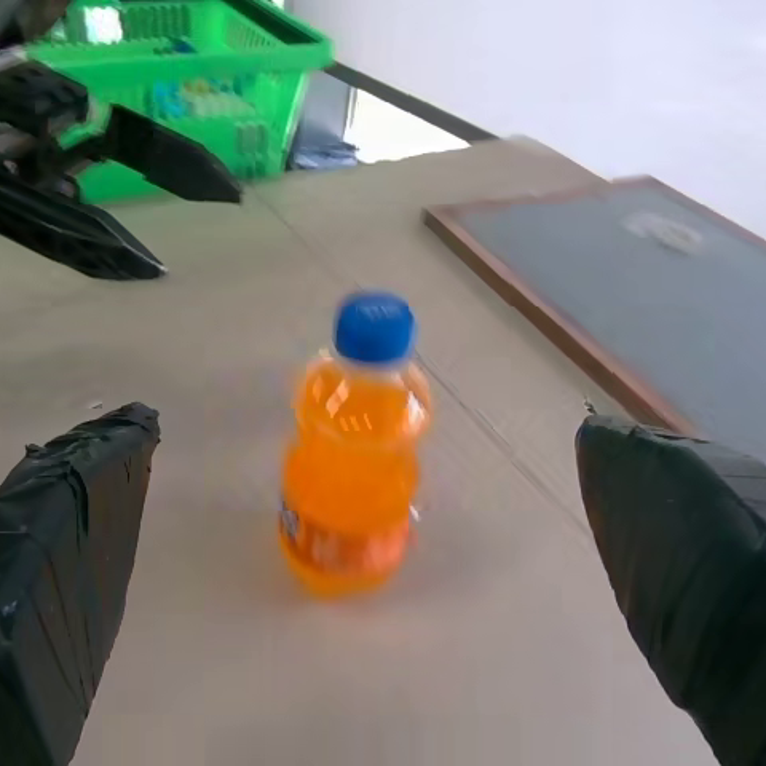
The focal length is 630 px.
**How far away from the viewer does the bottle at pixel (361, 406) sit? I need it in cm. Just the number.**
22.5

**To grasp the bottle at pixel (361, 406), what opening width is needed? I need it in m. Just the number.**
0.048

